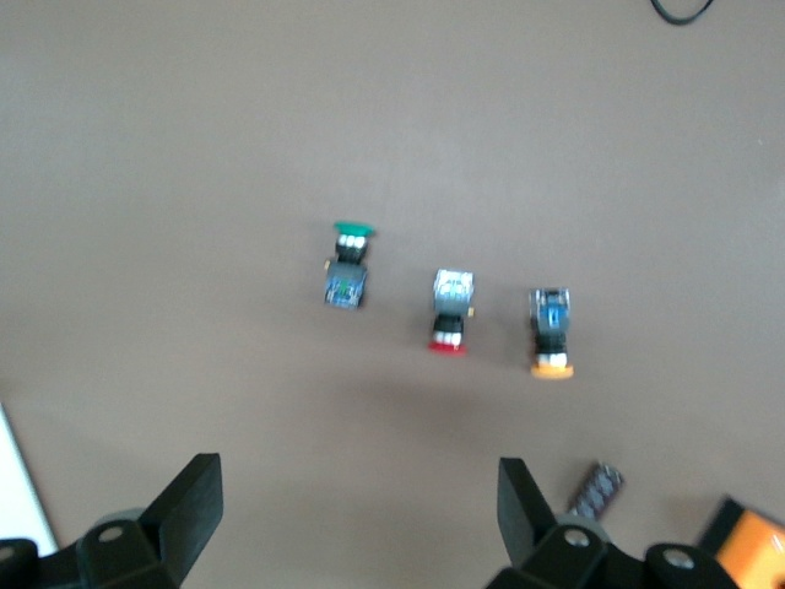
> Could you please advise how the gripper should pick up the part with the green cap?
Please grip it gently across the sides of its body, without squeezing too hard.
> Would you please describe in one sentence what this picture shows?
Three small button-like parts with green, red and yellow caps lie on a plain grey-brown surface, with black gripper fingers, a dark patterned object and part of an orange and black object near the bottom edge.
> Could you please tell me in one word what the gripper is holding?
Nothing
> Is the green button at column 350, row 263 or the orange box at column 748, row 554 nearer my end effector?
the green button
